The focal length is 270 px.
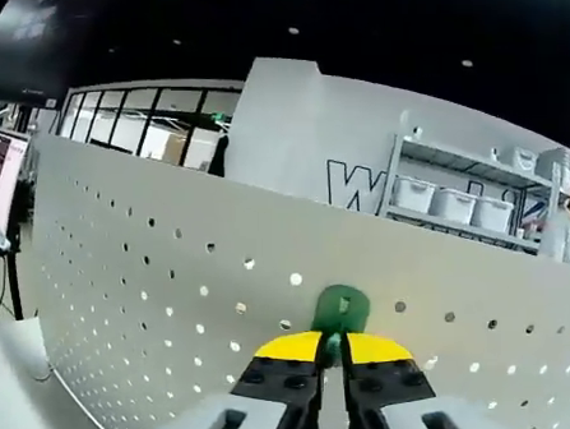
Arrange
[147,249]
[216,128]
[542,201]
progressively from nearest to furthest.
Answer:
1. [147,249]
2. [542,201]
3. [216,128]

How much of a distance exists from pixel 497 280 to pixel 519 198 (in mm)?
3007

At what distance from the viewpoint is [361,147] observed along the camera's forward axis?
2521mm

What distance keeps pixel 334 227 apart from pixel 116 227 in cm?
15.7

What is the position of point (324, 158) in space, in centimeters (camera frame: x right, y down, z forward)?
(38.6, -55.0, 261.5)

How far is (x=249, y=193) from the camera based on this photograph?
0.136 meters

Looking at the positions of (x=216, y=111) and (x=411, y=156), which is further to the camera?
(x=216, y=111)

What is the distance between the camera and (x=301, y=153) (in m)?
2.623

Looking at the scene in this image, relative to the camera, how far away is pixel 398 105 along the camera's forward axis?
240.9 cm

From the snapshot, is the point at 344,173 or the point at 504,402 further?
the point at 344,173

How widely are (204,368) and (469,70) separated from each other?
270.3 centimetres

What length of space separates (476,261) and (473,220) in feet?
7.279

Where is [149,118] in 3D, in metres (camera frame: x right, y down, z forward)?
(-2.384, -1.592, 4.024)

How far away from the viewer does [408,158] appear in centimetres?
236.1

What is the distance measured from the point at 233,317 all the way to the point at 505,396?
0.532ft

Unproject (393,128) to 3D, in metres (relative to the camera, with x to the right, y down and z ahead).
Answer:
(1.056, -0.859, 2.424)

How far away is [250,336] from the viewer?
0.134 m

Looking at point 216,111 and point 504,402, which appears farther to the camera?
point 216,111

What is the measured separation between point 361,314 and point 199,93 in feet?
14.118

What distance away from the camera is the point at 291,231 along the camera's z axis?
0.127 m

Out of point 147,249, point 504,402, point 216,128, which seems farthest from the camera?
point 216,128

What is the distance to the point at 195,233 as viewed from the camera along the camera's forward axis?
14.6cm

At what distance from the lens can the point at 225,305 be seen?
0.139 m
